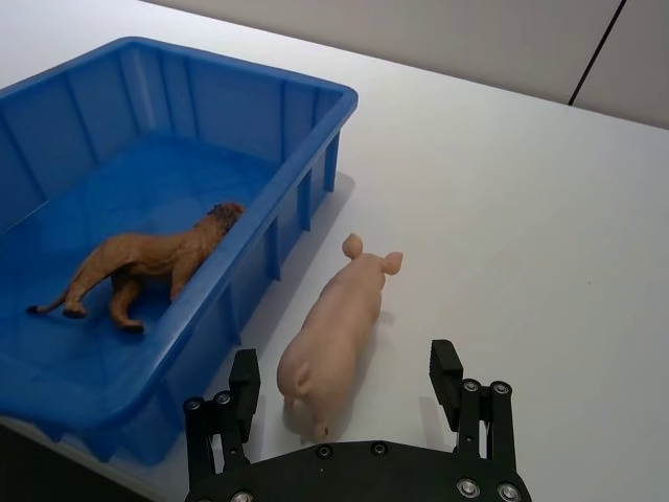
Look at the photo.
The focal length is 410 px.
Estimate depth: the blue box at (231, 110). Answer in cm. 31
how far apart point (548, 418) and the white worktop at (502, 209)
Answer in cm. 16
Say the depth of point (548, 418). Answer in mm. 202
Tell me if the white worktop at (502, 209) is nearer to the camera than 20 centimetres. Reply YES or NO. NO
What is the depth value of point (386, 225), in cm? 29
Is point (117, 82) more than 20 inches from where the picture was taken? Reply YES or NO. NO
